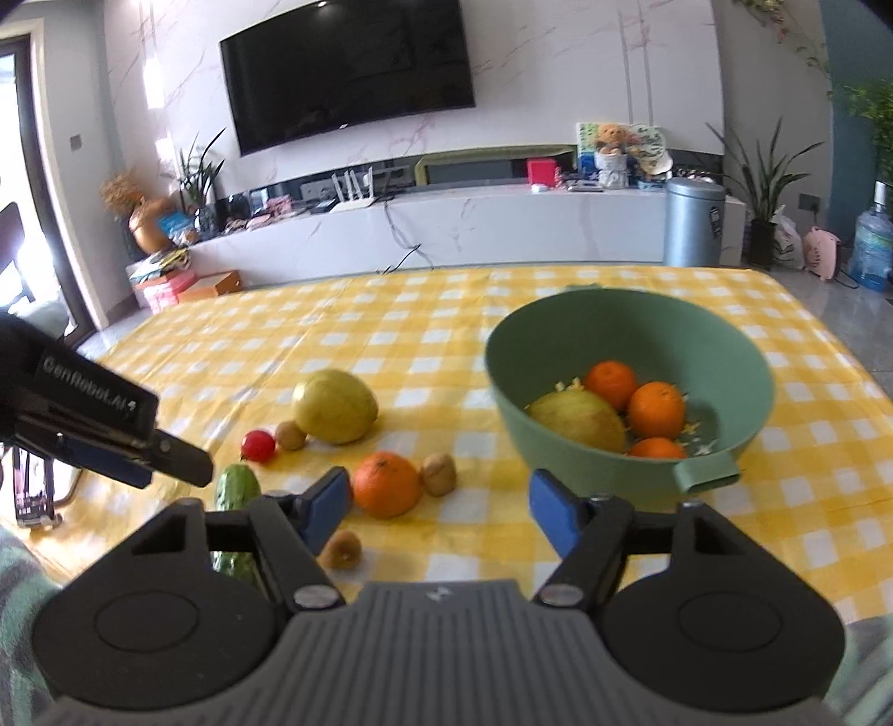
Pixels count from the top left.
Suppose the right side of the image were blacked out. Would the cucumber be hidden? no
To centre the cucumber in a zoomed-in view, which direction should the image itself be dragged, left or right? right
